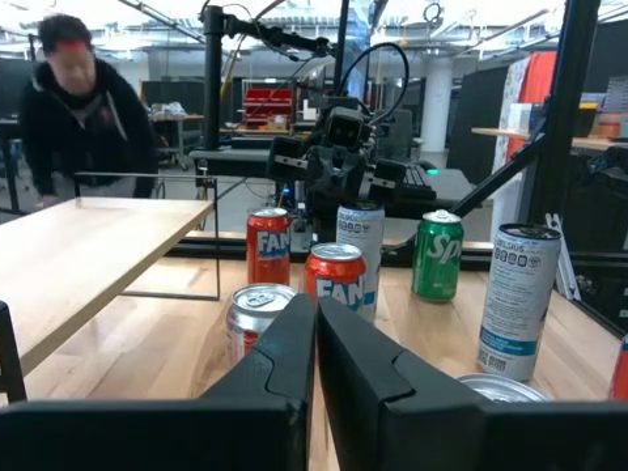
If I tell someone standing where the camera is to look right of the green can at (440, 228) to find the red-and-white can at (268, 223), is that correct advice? no
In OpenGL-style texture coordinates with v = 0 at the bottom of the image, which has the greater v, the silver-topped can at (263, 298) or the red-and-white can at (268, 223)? the red-and-white can
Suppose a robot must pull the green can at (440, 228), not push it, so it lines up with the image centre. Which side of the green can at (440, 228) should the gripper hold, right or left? left
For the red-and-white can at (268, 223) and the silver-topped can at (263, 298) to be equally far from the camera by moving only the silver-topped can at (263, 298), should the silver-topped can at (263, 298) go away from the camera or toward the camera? away from the camera
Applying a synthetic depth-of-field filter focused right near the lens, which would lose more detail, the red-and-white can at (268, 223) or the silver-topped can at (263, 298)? the red-and-white can
